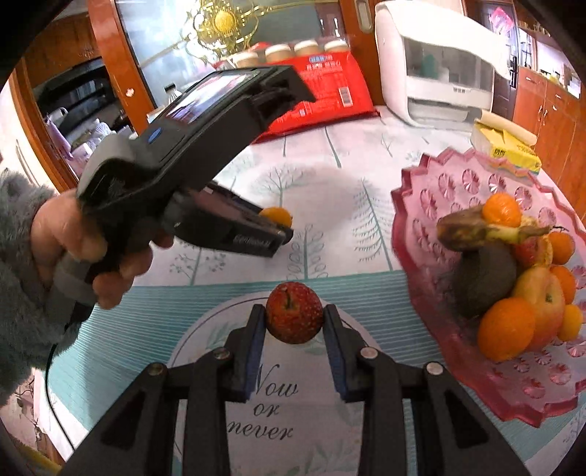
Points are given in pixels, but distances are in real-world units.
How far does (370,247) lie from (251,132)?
0.528 ft

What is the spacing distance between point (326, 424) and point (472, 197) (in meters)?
0.261

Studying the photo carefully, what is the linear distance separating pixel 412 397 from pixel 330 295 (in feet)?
0.428

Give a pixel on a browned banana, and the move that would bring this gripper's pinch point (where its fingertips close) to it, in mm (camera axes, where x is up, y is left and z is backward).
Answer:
(476, 225), offset (52, -108, 29)

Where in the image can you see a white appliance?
(435, 62)

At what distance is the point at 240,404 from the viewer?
145 millimetres

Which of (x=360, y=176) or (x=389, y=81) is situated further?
(x=389, y=81)

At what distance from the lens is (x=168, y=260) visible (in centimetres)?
26.1

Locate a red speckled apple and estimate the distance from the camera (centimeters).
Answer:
(293,312), 10.5 centimeters

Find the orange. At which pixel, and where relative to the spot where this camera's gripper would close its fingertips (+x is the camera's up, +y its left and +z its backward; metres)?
(277, 215), offset (0.072, 0.017, -0.084)

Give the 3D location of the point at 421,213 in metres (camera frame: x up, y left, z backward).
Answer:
(0.033, -0.108, -0.164)

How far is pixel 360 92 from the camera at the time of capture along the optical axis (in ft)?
1.203

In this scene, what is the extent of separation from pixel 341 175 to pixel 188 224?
25.3 cm

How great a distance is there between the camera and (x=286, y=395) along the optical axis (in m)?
0.145

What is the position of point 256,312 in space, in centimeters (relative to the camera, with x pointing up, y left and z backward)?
(-3.0, 1.9, -10.7)

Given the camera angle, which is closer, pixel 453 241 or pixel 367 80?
pixel 453 241

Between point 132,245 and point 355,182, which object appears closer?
point 132,245

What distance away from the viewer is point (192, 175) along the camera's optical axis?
88 mm

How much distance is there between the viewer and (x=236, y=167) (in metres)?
0.370

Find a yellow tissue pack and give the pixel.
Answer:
[505,144]

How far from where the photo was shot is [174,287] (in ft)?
0.756

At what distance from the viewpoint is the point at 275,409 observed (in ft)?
0.455

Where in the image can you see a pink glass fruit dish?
[435, 204]
